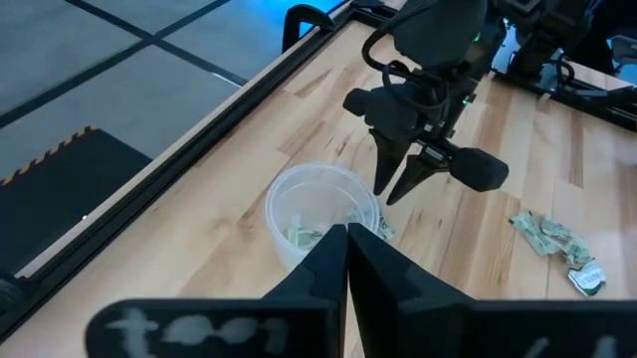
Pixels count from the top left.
<question>In three-dimensional space, how far apart are pixel (62, 196) and pixel (49, 148)? Answer in cm.</question>
<answer>30 cm.</answer>
<question>What's the z-distance of pixel (173, 271) from the camera? Answer in cm.</question>
<answer>33 cm.</answer>
<question>I want to know how far pixel (49, 148) is from the camera. Answer in cm.</question>
<answer>144 cm.</answer>
<question>which one is more distant pixel (64, 230) or pixel (264, 140)</question>
<answer>Pixel (64, 230).</answer>
<question>How far away does pixel (62, 196) sit from the point where this was shot? Answer in cm.</question>
<answer>131 cm.</answer>
<question>Find the distance between pixel (620, 207) and the camera. Answer in cm.</question>
<answer>47 cm.</answer>
